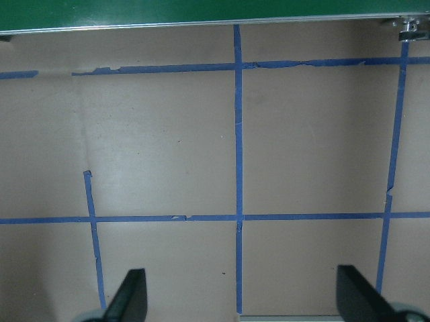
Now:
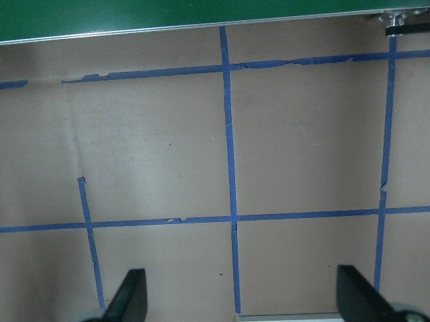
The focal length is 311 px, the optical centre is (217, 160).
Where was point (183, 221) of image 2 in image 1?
[188, 218]
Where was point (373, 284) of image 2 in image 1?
[374, 286]
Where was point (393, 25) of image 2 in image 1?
[407, 30]
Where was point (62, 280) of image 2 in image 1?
[63, 274]
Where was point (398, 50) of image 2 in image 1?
[409, 56]
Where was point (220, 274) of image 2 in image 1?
[223, 273]
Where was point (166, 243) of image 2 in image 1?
[170, 240]
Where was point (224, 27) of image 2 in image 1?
[238, 26]
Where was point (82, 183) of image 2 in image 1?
[88, 177]
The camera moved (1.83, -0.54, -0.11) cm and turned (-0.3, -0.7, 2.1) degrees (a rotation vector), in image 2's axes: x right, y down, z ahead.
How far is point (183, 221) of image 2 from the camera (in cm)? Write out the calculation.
Match in image 1: (188, 218)
Lens distortion: small
Without the rotation = (188, 218) rotated by (0.3, 0.7, -2.1) degrees = (194, 217)
Disparity in x = 194 - 183 = 11 px
Pixels from centre = 194 - 217 = -23 px
Depth = (focal length * move right - pixels from centre * move ahead) / disparity = (311 * 1.83 - (-23) * (-0.11)) / 11 = (569.13 - 2.53) / 11 = 566.6 / 11 = 51.5 cm
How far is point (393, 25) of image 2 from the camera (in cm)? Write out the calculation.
Match in image 1: (407, 30)
Lens distortion: small
Without the rotation = (407, 30) rotated by (0.3, 0.7, -2.1) degrees = (408, 20)
Disparity in x = 408 - 393 = 15 px
Pixels from centre = 408 - 217 = 191 px
Depth = (focal length * move right - pixels from centre * move ahead) / disparity = (311 * 1.83 - 191 * (-0.11)) / 15 = (569.13 - (-21.01)) / 15 = 590.14 / 15 = 39.3 cm
